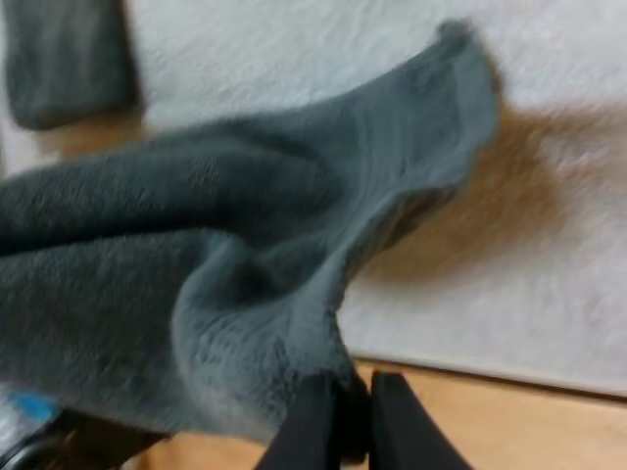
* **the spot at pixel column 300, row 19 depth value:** 37 cm
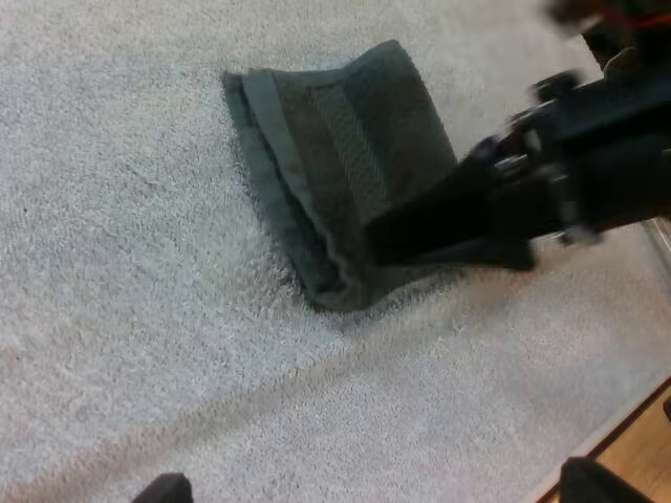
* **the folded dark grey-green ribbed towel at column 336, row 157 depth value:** 39 cm
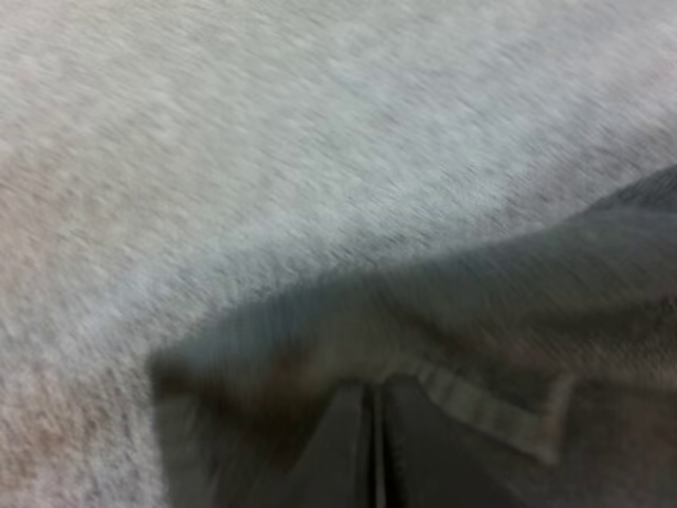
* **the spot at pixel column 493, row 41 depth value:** 26 cm
